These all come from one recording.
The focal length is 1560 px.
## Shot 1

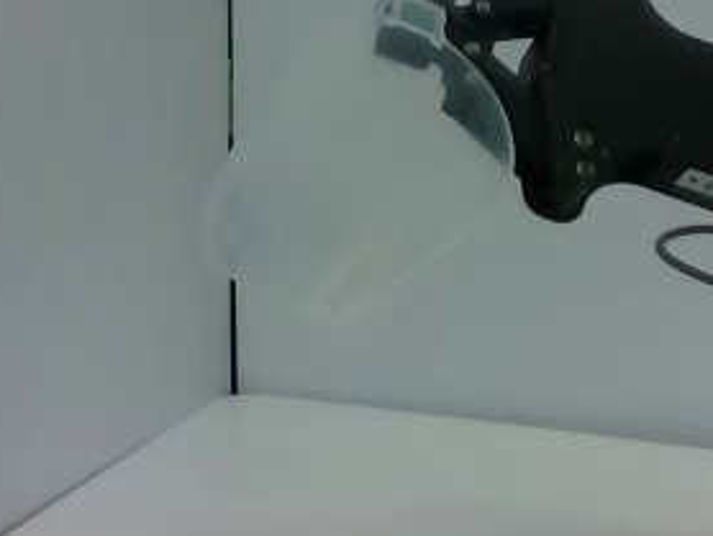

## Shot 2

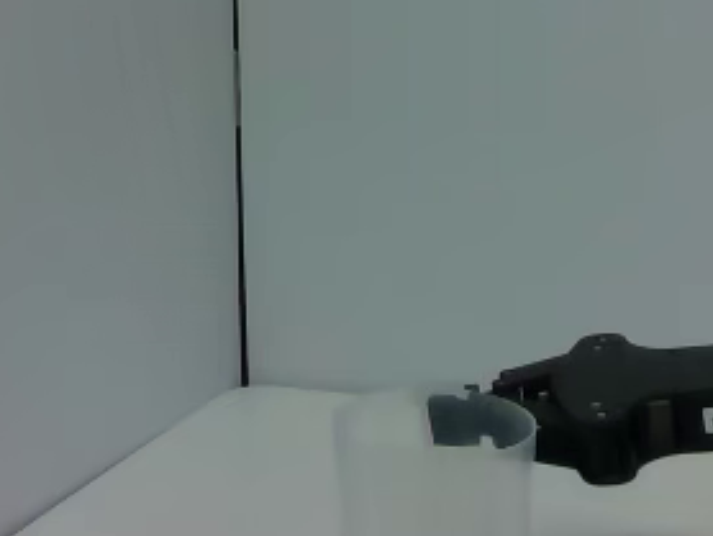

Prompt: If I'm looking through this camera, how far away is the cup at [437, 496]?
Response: 22.4 in

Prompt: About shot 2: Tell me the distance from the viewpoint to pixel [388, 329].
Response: 36.3 in

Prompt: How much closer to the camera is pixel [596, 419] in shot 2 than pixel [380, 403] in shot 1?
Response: 13.5 in

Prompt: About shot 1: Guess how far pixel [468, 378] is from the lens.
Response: 35.9 in

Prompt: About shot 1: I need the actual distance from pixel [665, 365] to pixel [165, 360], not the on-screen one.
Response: 10.7 in

